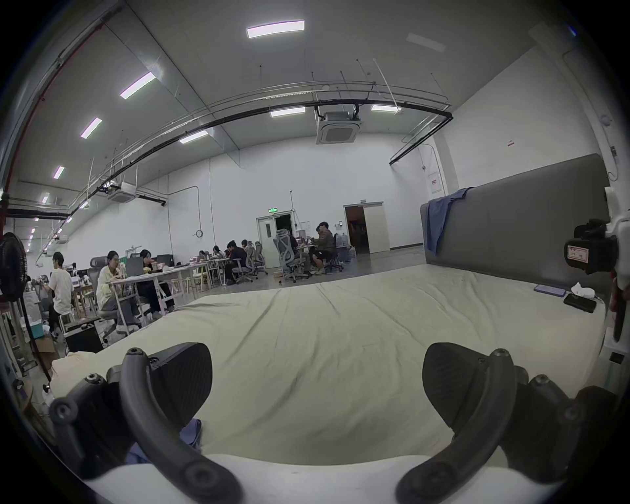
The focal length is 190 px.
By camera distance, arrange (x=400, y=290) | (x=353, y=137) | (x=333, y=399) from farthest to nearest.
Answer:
(x=353, y=137), (x=400, y=290), (x=333, y=399)

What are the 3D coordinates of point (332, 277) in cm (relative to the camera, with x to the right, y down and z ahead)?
(38.2, 53.2, 402.1)

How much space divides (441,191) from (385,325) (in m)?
8.189

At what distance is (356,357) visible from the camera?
43.7 cm

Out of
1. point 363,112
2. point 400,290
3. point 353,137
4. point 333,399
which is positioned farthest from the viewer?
point 363,112

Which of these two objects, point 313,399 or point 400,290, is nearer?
point 313,399

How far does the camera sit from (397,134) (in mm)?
7109

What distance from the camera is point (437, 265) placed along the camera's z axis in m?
1.258

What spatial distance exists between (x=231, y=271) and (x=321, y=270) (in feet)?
7.860

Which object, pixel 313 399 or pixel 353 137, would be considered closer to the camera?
pixel 313 399

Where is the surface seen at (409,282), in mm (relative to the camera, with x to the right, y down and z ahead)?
(552, 176, 997)

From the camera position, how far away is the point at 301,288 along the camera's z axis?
130.3 cm

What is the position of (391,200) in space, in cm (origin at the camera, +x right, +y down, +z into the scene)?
(321.1, -217.5, 726.6)

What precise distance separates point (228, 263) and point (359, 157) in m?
6.512

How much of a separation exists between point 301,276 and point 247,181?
16.375ft

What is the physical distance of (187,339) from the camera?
604mm

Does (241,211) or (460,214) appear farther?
(241,211)

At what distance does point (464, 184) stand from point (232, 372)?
341.14 inches

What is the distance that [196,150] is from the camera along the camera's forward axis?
5858 mm

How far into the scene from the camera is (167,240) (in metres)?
6.904

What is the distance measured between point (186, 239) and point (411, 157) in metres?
10.761

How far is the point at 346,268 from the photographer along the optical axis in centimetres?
500.7

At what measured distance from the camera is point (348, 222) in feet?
24.048
